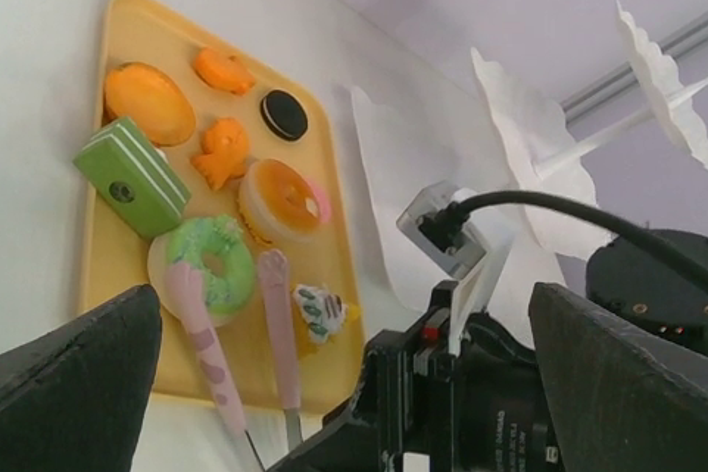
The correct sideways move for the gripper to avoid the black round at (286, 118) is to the right.
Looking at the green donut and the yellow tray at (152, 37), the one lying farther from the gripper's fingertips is the yellow tray.
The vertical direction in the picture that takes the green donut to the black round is up.
